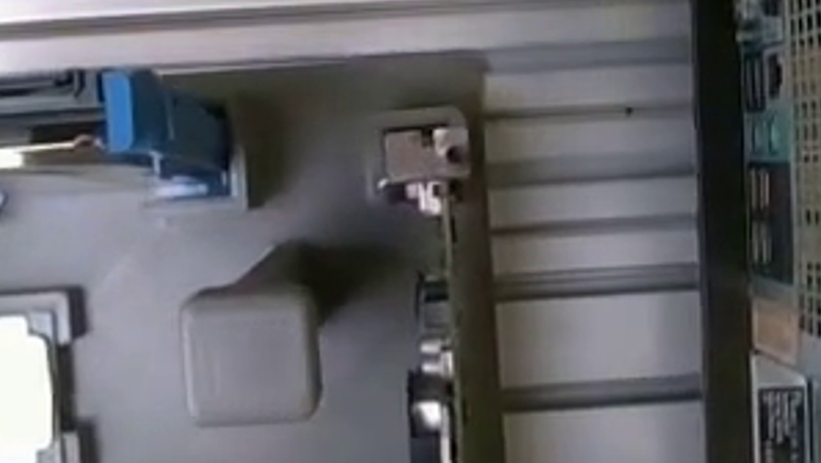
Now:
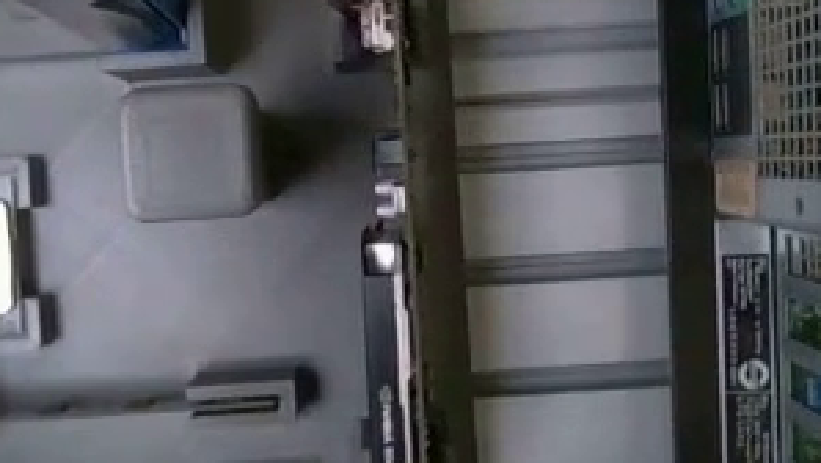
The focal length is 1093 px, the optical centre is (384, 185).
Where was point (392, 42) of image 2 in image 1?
[440, 207]
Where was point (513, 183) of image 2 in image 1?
[549, 310]
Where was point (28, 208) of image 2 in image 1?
[68, 342]
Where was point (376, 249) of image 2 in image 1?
[423, 408]
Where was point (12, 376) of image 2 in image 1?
out of view
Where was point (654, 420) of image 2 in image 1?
out of view
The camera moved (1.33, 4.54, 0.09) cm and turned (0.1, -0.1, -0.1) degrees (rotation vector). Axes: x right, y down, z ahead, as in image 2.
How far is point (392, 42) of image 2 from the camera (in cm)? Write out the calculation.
Match in image 1: (440, 207)
Lens distortion: small
With the camera's turn undone = (440, 207) rotated by (-0.1, 0.1, 0.1) degrees = (442, 209)
Parallax in y = 209 - 42 = 167 px
Pixels from centre = 209 - 185 = 24 px
Depth = (focal length * move down - pixels from centre * move ahead) / parallax = (1093 * 4.54 - 24 * 0.09) / 167 = (4962.22 - 2.16) / 167 = 4960.06 / 167 = 29.7 cm
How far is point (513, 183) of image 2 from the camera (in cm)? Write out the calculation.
Match in image 1: (549, 310)
Lens distortion: small
With the camera's turn undone = (549, 310) rotated by (-0.1, 0.1, 0.1) degrees = (551, 312)
Parallax in y = 312 - 183 = 129 px
Pixels from centre = 312 - 185 = 127 px
Depth = (focal length * move down - pixels from centre * move ahead) / parallax = (1093 * 4.54 - 127 * 0.09) / 129 = (4962.22 - 11.43) / 129 = 4950.79 / 129 = 38.4 cm
